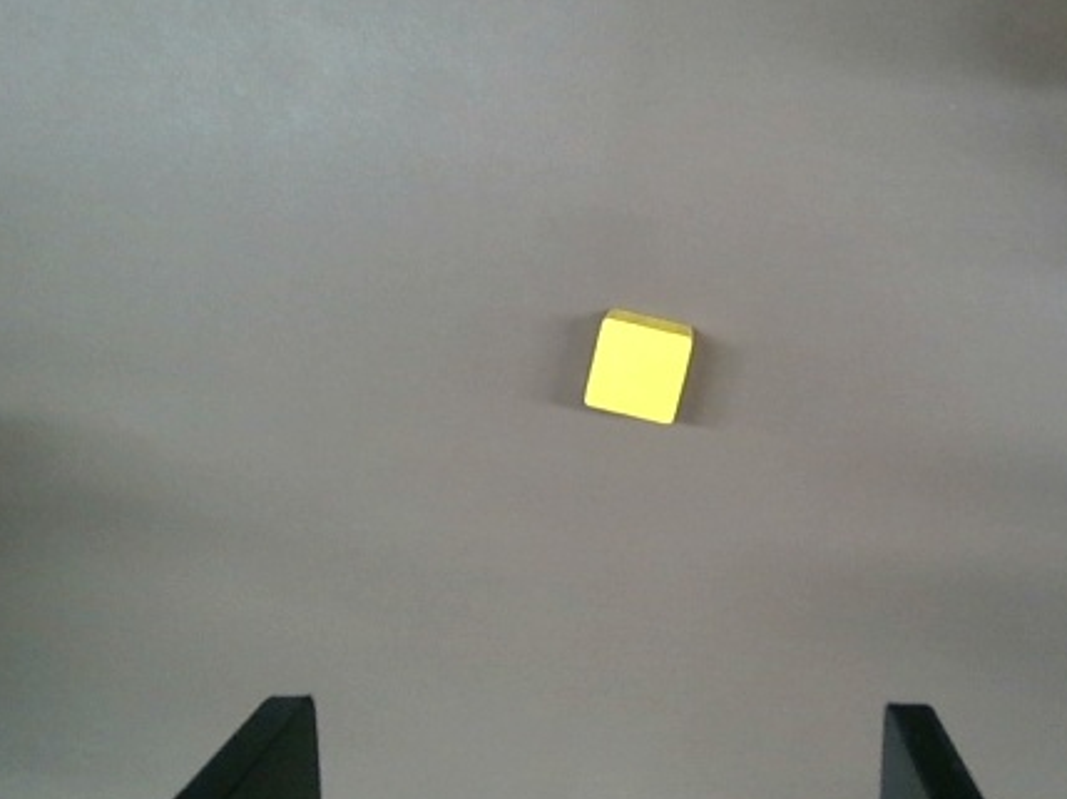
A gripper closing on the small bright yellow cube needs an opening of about 4.9 cm.
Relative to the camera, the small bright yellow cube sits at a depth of 51.7 cm.
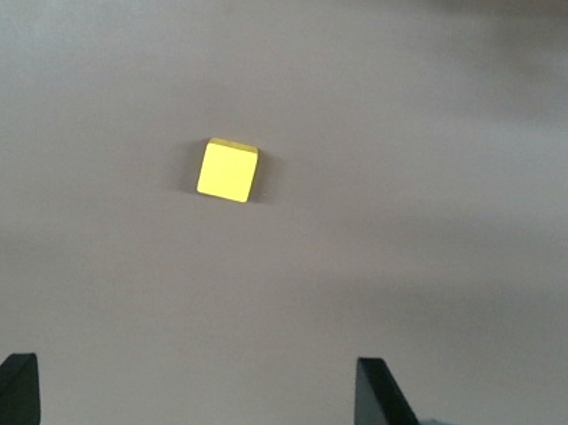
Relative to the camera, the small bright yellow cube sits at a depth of 51.6 cm.
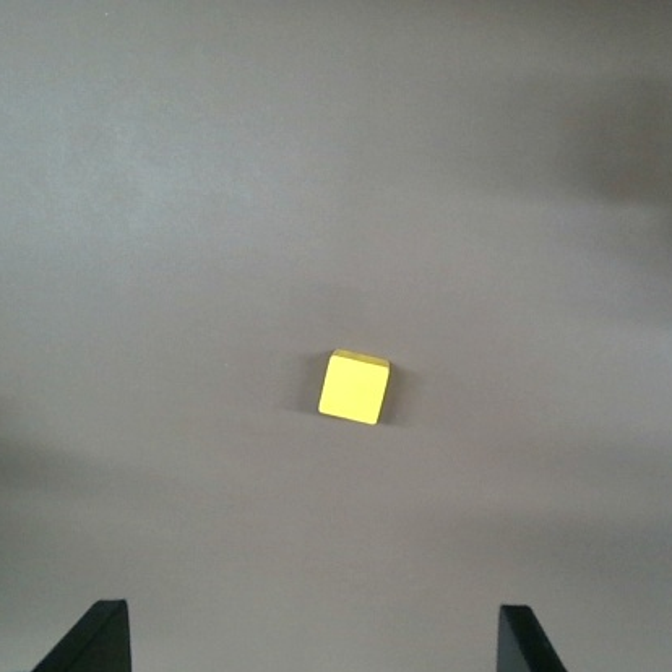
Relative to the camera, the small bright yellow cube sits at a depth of 51.7 cm.
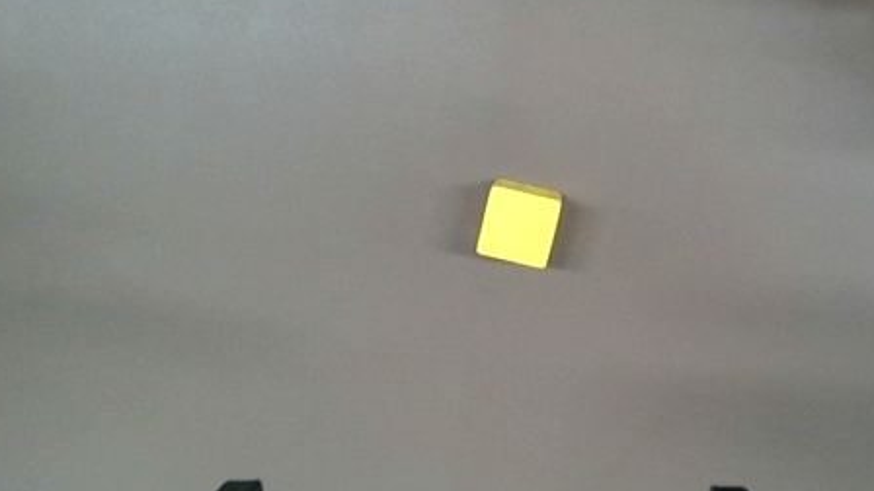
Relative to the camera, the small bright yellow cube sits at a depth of 51.9 cm.
